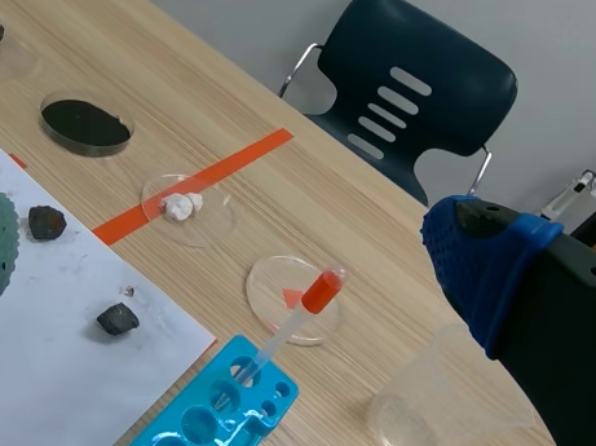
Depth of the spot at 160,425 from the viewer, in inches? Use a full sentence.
In camera coordinates, the spot at 160,425 has a depth of 9.7 in.

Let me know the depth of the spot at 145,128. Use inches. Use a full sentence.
The distance from the camera to the spot at 145,128 comes out to 20.6 in.

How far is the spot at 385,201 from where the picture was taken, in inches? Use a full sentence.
Along the camera's viewing axis, the spot at 385,201 is 25.3 in out.

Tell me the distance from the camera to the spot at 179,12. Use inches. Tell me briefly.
The depth of the spot at 179,12 is 49.1 in.

